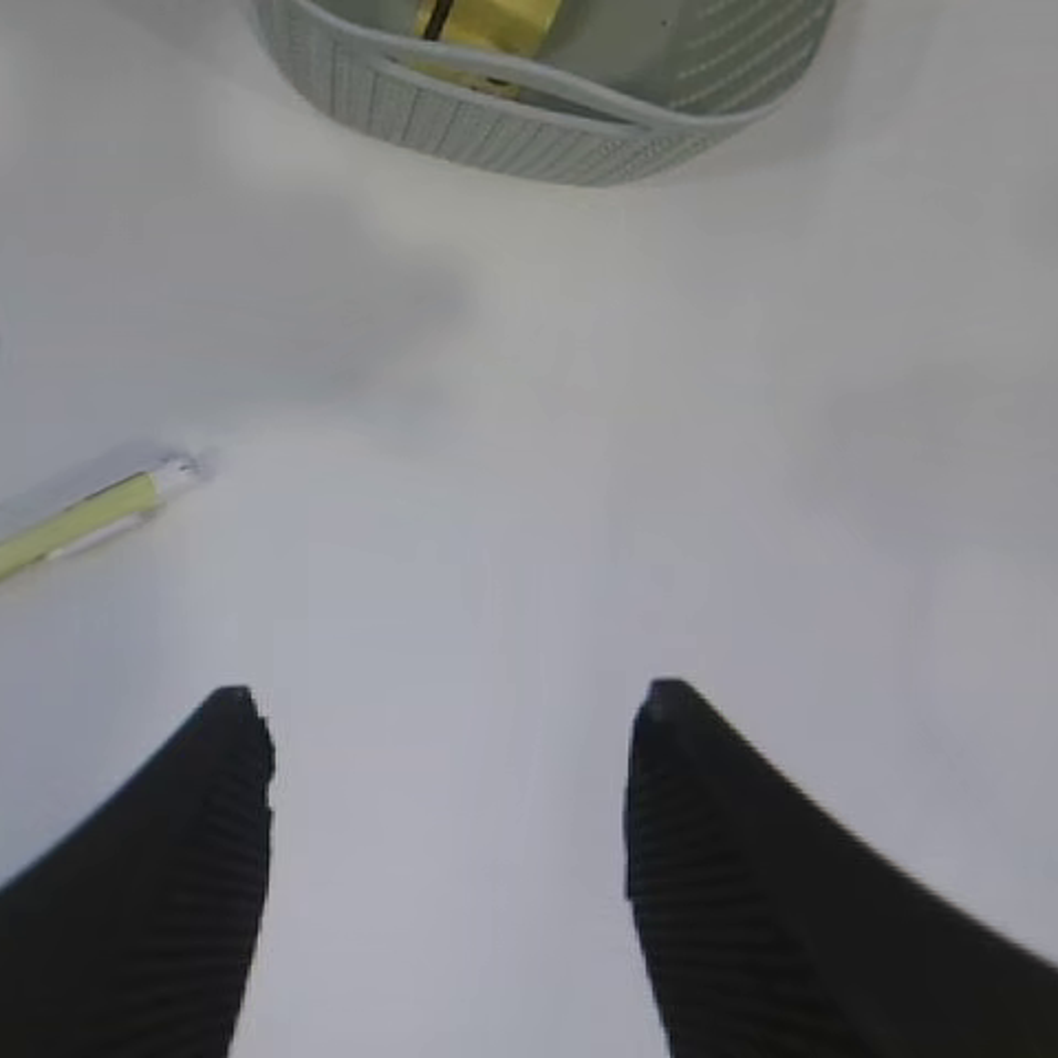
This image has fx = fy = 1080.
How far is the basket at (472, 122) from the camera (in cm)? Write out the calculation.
True span ≈ 13.5 cm
Opposite edges: (300, 93), (785, 93)
Span in pixels = 785 − 300 = 485 px
Distance from the camera = focal length × true span / span in pixels = 1080 × 13.5 / 485 = 30.1 cm
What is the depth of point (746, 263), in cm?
35.7
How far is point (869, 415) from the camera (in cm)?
36.1
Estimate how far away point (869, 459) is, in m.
0.360
